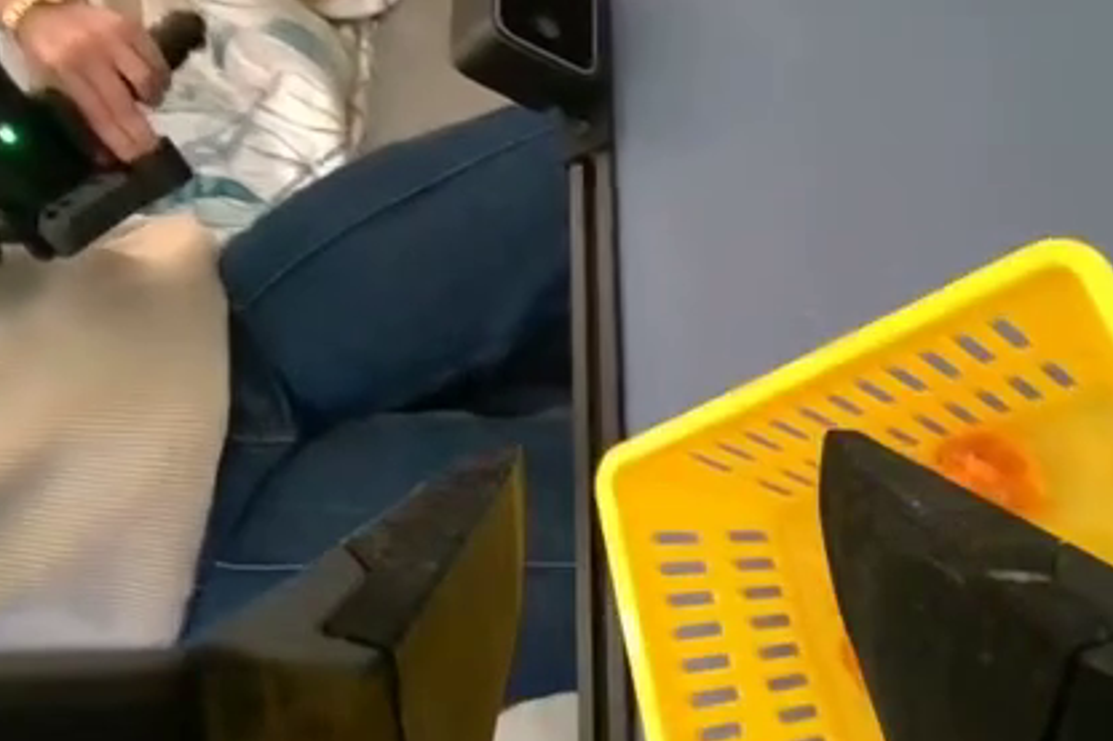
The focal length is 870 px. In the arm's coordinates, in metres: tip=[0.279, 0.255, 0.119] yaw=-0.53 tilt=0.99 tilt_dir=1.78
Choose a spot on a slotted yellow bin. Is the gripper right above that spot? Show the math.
Slotted yellow bin: pixel (1004, 381)
Going straight down, the gripper lands at: (1036, 529)
Offset right in the image ≈ 0.006 m (measured parallel to the ground, though from here the point appears left of the landing spot)
Offset up in the image ≈ 0.028 m
Image right, in the arm's axes = (cos(yaw), sin(yaw)) = (cos(-0.53), sin(-0.53)) = (0.863, -0.506)
Image up, in the arm's axes = (-sin(yaw), cos(yaw)) = (0.506, 0.863)
Move = offset right × image right + offset up × image up = 0.006 × (0.863, -0.506) + 0.028 × (0.506, 0.863) = (0.019, 0.021) m
New position = tip + move = (0.279, 0.255) + (0.019, 0.021) = (0.298, 0.276) m
Distance to move = √(0.019² + 0.021²) = 0.028 m
Lined up (within 0.02 m)? 0.028 ≥ 0.02, so no
